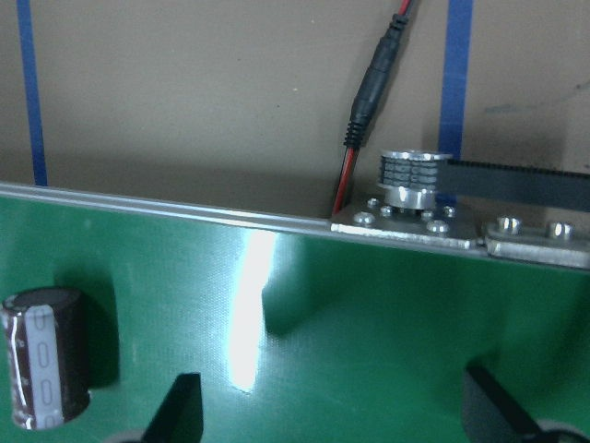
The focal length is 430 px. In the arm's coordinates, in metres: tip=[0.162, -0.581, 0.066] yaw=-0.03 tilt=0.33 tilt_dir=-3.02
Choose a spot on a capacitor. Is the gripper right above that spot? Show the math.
Capacitor: at (43, 325)
Spot straight below the gripper: (329, 379)
Offset right in the picture ≈ -0.111 m
Offset up in the picture ≈ 0.018 m
Picture right, in the arm's axes = (cos(yaw), sin(yaw)) = (cos(-0.03), sin(-0.03)) = (1.000, -0.030)
Picture up, in the arm's axes = (-sin(yaw), cos(yaw)) = (0.030, 1.000)
Move = offset right * picture right + offset up * picture up = -0.111 * (1.000, -0.030) + 0.018 * (0.030, 1.000) = (-0.110, 0.021) m
New position = tip + move = (0.162, -0.581) + (-0.110, 0.021) = (0.052, -0.560) m
Distance to move = sqrt((-0.110)^2 + 0.021^2) = 0.112 m
Lined up (within 0.02 m)? 0.112 >= 0.02, so no
